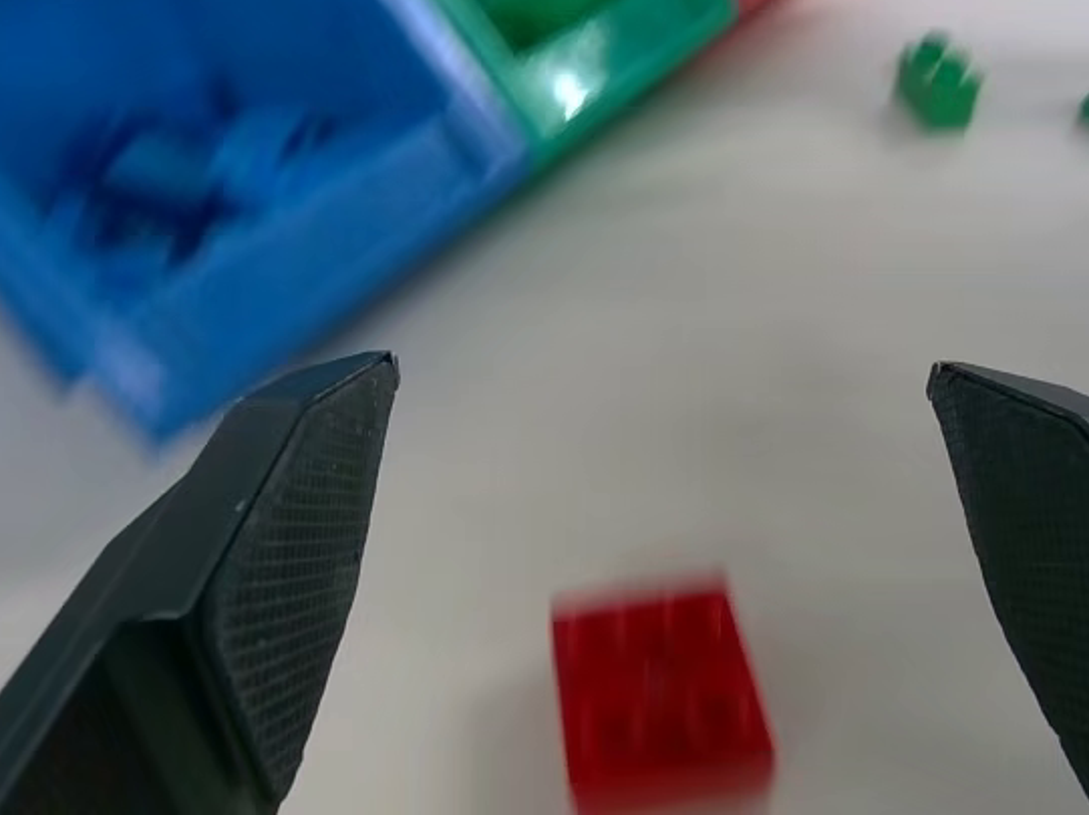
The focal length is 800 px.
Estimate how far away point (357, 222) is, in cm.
19.4
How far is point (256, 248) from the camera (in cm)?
17.8
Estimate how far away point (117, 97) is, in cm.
26.0
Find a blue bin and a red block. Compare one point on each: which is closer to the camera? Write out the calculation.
Blue bin: at (232, 125), depth ≈ 27.8 cm
Red block: at (661, 705), depth ≈ 12.1 cm
Comparison: 12.1 < 27.8
Closer to the camera: red block
